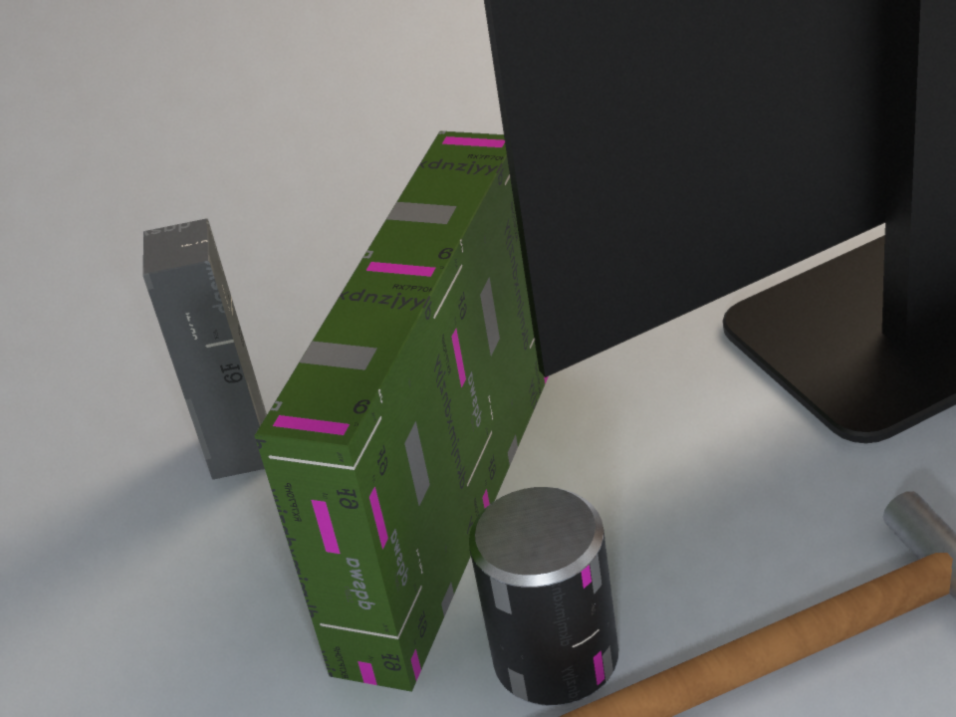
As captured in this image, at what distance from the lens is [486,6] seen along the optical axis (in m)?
0.819

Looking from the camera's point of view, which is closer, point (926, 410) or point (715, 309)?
point (926, 410)

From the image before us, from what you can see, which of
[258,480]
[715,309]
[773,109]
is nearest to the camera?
[773,109]

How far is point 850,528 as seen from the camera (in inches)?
38.67

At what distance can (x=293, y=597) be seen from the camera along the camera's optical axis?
1.002m

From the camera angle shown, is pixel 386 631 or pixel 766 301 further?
pixel 766 301

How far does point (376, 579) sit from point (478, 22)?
81.6 centimetres

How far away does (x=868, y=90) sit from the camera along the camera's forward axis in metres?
0.973

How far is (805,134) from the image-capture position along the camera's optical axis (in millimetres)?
968

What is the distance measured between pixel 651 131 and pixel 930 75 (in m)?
0.182

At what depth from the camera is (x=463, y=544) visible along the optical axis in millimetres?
991

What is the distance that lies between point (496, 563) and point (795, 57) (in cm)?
34.5

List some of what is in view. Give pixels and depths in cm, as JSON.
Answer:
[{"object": "can", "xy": [546, 595], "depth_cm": 84.5}]

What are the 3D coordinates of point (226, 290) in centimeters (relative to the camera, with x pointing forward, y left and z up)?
(104.2, 16.5, 4.5)

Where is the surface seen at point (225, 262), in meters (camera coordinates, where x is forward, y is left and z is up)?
(1.296, 0.206, 0.078)

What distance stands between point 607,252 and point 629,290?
3.6cm

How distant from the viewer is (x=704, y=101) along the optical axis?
36.03 inches

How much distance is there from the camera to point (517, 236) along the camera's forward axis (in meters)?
1.030
